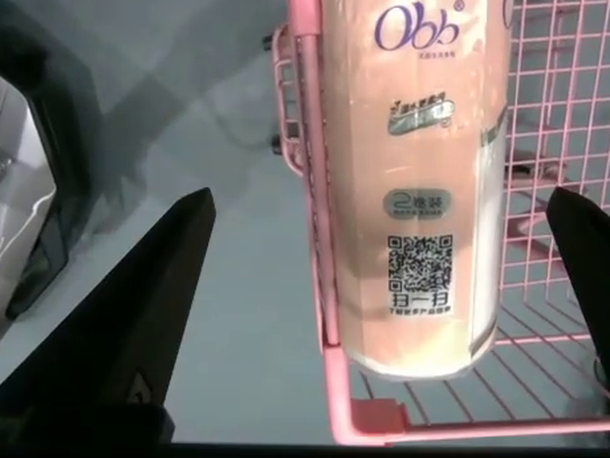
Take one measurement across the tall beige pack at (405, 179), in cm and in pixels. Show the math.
Actual size ≈ 7.4 cm
Edges: (330, 179), (501, 179)
Size in pixels = 501 - 330 = 171 px
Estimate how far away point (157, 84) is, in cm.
82.2
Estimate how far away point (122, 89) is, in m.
0.82
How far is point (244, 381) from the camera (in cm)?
109.1
